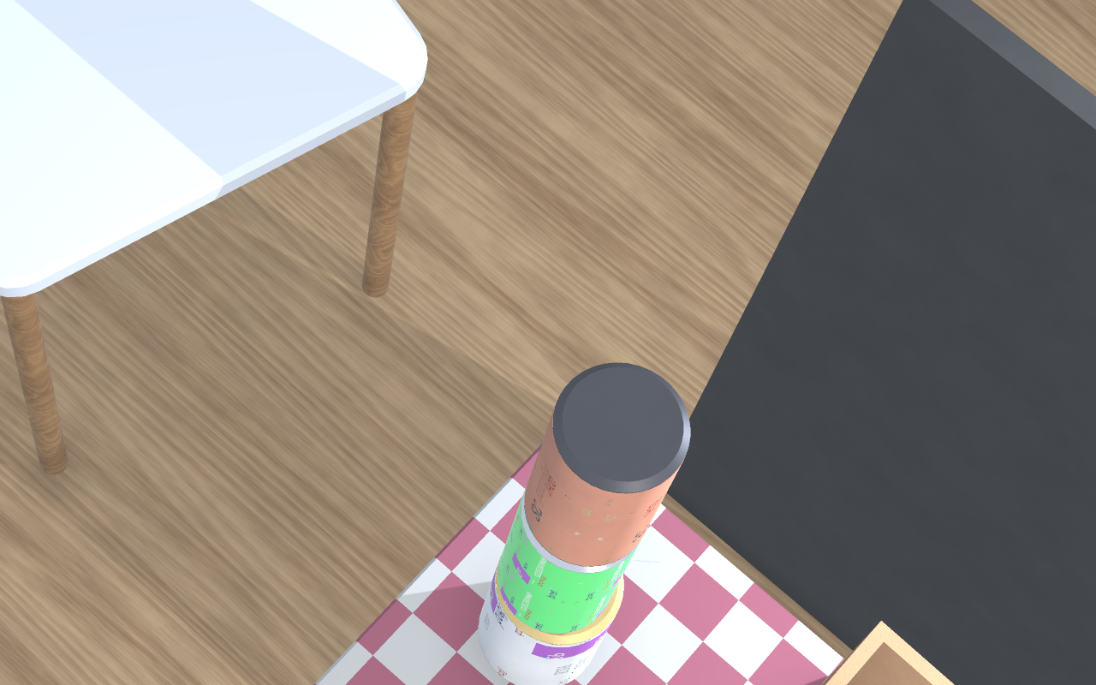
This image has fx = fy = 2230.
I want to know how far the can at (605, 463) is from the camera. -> About 1.04 m.
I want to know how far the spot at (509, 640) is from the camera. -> About 1.29 m.
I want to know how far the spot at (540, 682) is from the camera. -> About 1.34 m.
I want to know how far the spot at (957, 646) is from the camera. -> About 2.08 m.
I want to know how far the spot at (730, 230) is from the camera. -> About 2.43 m.
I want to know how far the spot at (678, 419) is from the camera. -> About 1.05 m.
